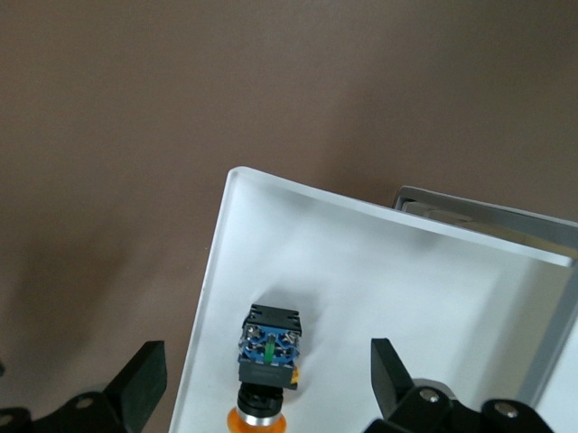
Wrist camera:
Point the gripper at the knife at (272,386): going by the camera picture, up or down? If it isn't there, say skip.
skip

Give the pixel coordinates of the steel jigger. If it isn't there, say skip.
skip

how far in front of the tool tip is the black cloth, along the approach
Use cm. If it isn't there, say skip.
skip

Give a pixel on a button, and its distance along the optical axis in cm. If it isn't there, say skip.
(269,362), 20.7 centimeters

